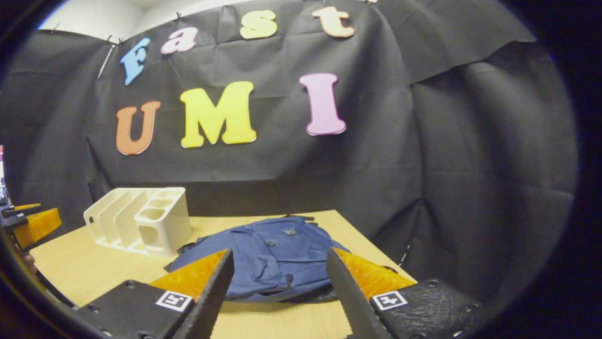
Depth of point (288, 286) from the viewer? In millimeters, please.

269 mm or so.

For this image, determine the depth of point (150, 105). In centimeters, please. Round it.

The depth is 79 cm.

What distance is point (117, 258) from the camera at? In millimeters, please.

Around 358 mm.

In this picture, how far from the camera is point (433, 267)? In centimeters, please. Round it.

Roughly 68 cm.

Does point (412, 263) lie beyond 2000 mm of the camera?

No.

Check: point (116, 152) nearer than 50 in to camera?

Yes.

